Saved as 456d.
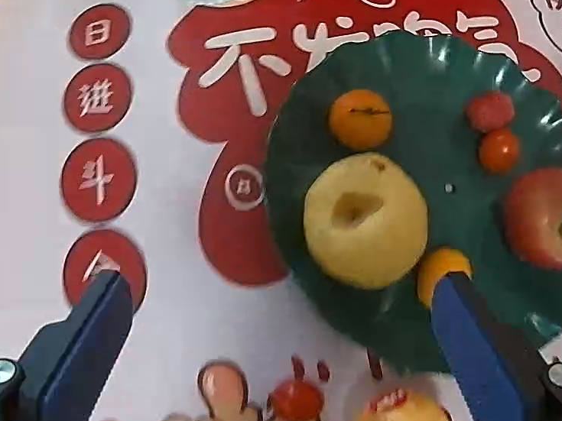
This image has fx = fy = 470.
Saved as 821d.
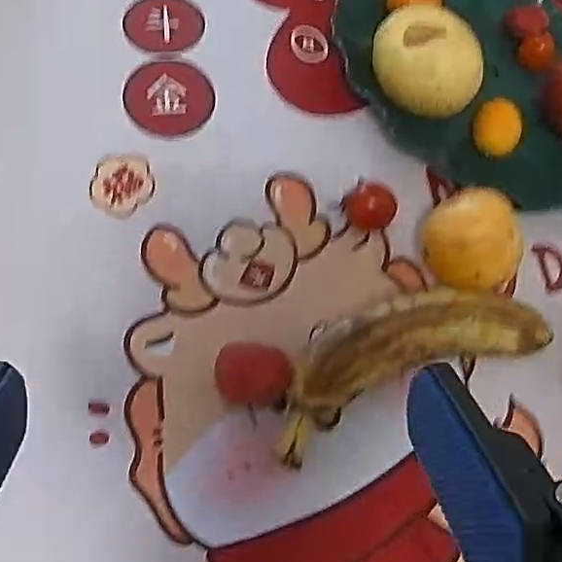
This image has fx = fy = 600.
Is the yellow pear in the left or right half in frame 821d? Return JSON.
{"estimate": "right"}
